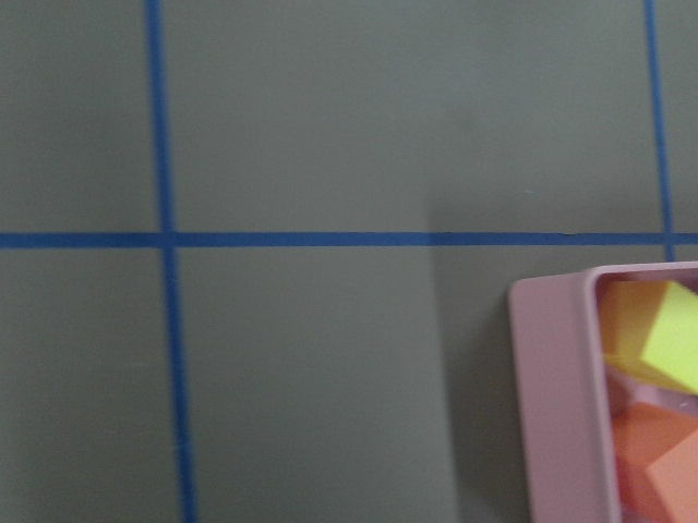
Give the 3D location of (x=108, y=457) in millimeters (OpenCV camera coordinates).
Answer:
(-159, 128, 334)

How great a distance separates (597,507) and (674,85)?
1.155ft

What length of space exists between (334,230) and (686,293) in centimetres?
26.7

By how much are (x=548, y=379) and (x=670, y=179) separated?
0.213 m

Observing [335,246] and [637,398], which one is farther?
[637,398]

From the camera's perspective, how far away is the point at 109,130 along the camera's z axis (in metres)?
0.341

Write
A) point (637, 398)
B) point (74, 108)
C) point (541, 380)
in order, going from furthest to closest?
point (637, 398) → point (541, 380) → point (74, 108)

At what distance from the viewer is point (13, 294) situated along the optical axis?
32.6 cm

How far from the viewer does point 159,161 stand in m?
0.347

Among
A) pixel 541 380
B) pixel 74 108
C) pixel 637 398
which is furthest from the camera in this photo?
pixel 637 398

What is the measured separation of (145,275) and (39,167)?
9.7cm

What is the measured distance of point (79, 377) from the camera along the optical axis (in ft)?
1.091

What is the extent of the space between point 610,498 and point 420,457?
128 mm

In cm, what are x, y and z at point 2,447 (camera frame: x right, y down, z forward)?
(-22.1, 11.8, 32.1)

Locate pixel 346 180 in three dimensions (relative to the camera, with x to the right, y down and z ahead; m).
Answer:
(-0.002, -0.062, 0.373)

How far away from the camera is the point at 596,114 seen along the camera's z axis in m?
0.419

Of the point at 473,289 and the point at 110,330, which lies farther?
the point at 473,289

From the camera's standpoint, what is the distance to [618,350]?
0.385m

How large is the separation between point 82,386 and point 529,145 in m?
0.372

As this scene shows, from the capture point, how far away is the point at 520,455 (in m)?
0.396

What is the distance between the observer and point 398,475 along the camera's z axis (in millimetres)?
375

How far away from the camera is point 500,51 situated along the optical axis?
0.402 metres
